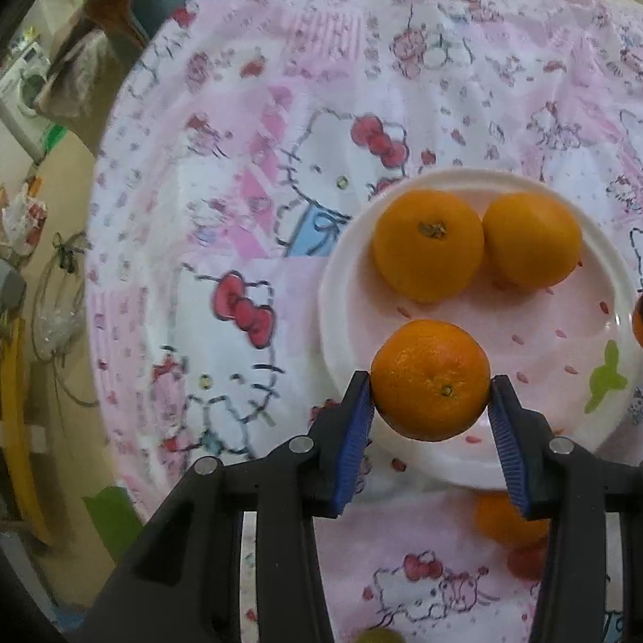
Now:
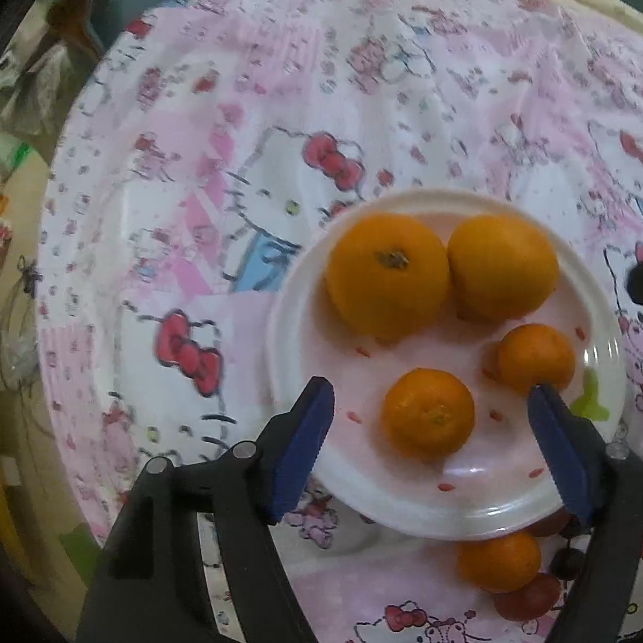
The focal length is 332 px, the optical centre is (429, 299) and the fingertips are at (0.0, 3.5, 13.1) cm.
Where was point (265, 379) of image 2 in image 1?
[314, 334]
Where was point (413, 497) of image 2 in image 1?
[442, 447]
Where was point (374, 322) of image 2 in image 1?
[414, 286]
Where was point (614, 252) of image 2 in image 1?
[640, 234]
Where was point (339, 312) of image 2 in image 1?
[383, 276]
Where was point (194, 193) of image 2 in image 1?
[248, 168]
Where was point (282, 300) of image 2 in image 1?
[332, 265]
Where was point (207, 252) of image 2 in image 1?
[263, 220]
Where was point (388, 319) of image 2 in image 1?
[427, 284]
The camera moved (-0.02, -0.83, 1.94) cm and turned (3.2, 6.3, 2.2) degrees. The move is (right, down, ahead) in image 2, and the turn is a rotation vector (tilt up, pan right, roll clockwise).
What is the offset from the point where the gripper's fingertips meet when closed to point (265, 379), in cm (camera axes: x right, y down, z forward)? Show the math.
Same point in image 1: (314, 334)
Lens distortion: too large to triangulate
Depth by eye ≈ 14.8 cm
Right of the camera ≈ -8.2 cm
Down from the camera ≈ 4.0 cm
From the fingertips = (right, down, depth) - fingertips = (-8.2, 4.0, 14.8) - (0.0, 3.5, 13.1) = (-8.2, 0.5, 1.7) cm
Is that point where the fingertips would close? no
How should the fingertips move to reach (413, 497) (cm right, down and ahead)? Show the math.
Same point in image 1: (442, 447)
Lens distortion: too large to triangulate
Depth by eye ≈ 13.4 cm
Right of the camera ≈ -0.7 cm
Down from the camera ≈ 9.2 cm
From the fingertips = (right, down, depth) - fingertips = (-0.7, 9.2, 13.4) - (0.0, 3.5, 13.1) = (-0.7, 5.7, 0.3) cm
Is that point where the fingertips would close? no
